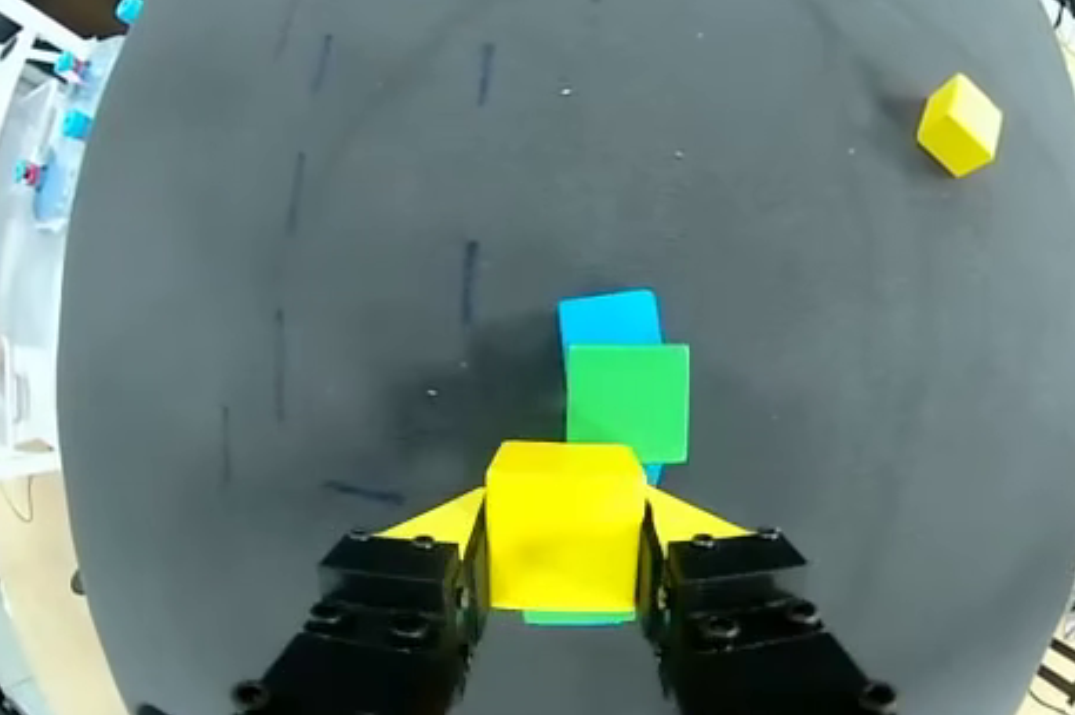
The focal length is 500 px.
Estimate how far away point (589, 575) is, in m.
0.09
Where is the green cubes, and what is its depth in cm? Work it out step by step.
Position in the image: (631, 401)
Edges: (568, 403), (688, 403)
Span in pixels = 688 − 568 = 120 px
True span ≈ 3.0 cm
Depth = focal length × true span / span in pixels = 500 × 3.0 / 120 = 12.5 cm
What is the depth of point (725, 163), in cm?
18.3
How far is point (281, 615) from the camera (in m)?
0.18
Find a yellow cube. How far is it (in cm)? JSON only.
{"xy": [568, 509], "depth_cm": 9.1}
